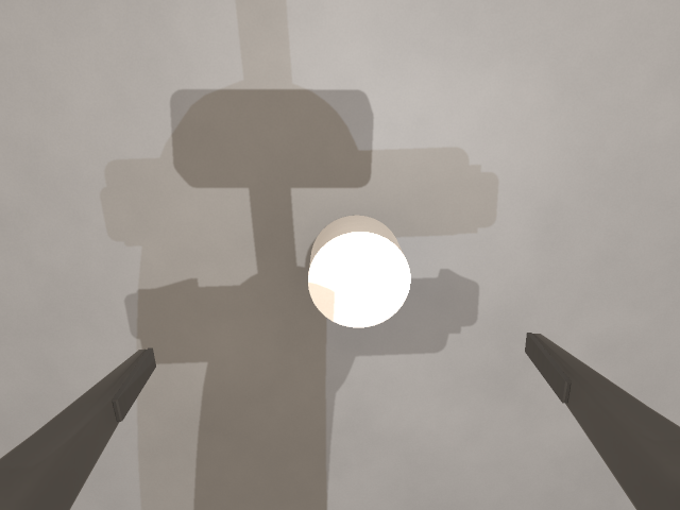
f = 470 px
the spot at pixel 481,428 z distance from camera = 0.241 metres.
the cap at pixel 358,272 z distance from camera = 0.184 metres.
the spot at pixel 567,80 z distance from camera = 0.191 metres.
the spot at pixel 449,251 z distance from camera = 0.212 metres.
